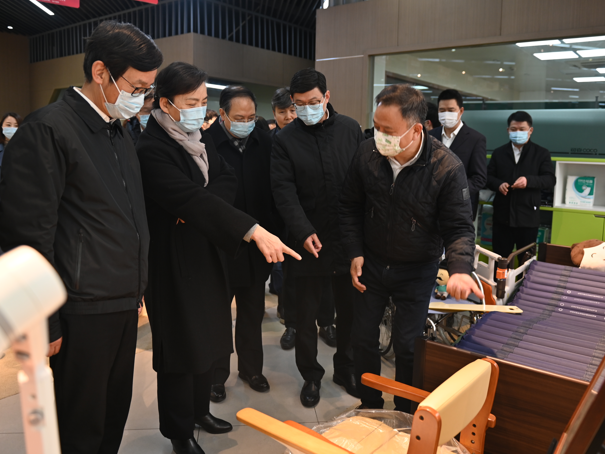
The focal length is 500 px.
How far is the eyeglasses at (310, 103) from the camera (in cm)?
231.0
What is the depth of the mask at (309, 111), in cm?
240.0
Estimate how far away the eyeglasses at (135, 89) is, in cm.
141.0
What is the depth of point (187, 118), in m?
1.915
